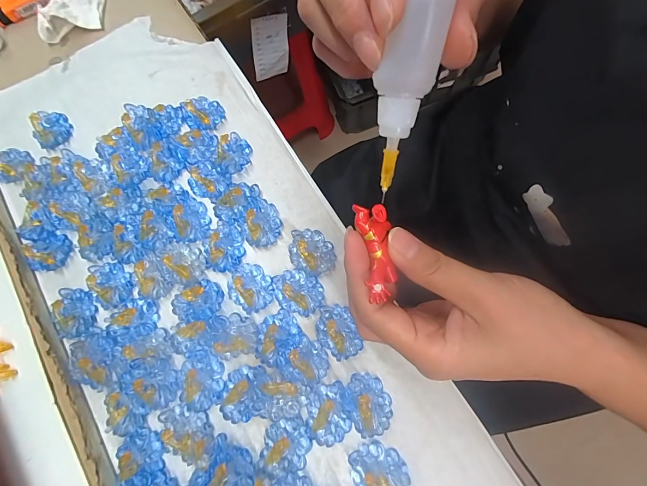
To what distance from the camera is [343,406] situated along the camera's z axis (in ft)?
0.680

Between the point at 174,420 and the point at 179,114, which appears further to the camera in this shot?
the point at 179,114

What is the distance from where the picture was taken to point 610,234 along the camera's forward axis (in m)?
0.179

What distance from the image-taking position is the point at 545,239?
0.219 m

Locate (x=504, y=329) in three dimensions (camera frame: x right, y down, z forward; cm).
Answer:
(7.8, 3.7, 13.7)

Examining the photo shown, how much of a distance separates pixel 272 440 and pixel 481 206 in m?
0.230

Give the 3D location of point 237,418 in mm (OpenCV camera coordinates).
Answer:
(-57, 115, 211)

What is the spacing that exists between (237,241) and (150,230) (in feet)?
0.218

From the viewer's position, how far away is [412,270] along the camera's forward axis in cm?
15.1

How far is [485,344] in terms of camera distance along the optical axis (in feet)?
0.457

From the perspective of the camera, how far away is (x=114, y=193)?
24.9 centimetres

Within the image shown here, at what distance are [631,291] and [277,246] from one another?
218mm

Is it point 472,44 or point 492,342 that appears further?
point 492,342

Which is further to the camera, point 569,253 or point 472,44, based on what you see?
point 569,253

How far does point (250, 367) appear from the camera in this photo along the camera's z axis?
221mm

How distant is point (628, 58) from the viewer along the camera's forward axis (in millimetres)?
156

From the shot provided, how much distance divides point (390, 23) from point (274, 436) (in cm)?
22.9

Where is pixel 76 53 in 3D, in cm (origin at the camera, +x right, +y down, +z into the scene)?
(-23.2, -17.7, 30.0)

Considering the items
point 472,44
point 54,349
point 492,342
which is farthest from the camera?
point 54,349

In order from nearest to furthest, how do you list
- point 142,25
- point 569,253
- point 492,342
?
point 492,342
point 569,253
point 142,25

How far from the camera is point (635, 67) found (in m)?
0.155

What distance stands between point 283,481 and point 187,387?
0.085m

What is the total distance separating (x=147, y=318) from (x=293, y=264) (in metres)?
0.114
